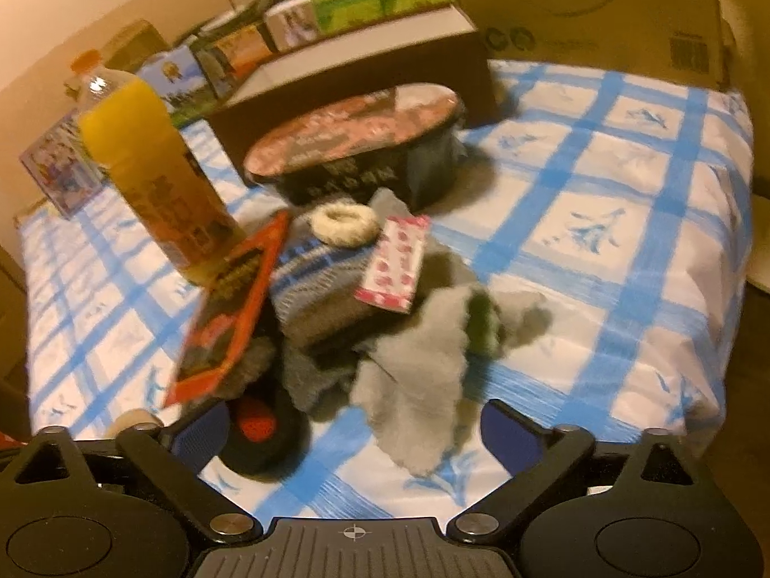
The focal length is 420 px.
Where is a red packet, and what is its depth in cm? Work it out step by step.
Location: (393, 270)
Endpoints: (373, 253), (421, 267)
Apparent size = √((421 − 373)² + (267 − 253)²) = 50 px
True size ≈ 3.2 cm
Distance from the camera = focal length × true size / apparent size = 420 × 3.2 / 50 = 26.9 cm
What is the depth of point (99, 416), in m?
0.350
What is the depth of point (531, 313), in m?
0.261
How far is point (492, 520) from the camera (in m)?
0.058
